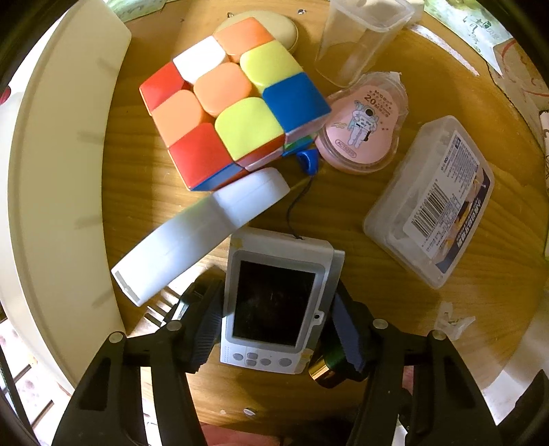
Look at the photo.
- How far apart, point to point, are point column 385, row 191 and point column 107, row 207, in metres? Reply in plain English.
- The direct distance between point column 385, row 191 and point column 107, row 207 works out to 0.197 metres.
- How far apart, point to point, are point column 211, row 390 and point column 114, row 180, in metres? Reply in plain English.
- The direct distance between point column 211, row 390 and point column 114, row 180 works out to 0.204 metres.
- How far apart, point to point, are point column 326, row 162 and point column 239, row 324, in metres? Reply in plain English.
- The direct distance between point column 326, row 162 and point column 239, row 324 works out to 0.105 metres.
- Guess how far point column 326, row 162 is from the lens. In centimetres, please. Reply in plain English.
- The depth of point column 326, row 162 is 11.8 centimetres.
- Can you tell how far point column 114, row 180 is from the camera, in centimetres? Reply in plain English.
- The distance between the lens and point column 114, row 180 is 12.0 centimetres.
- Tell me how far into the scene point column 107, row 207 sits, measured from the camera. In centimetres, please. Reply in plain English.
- Seen from the camera, point column 107, row 207 lies at a depth of 12.4 centimetres.
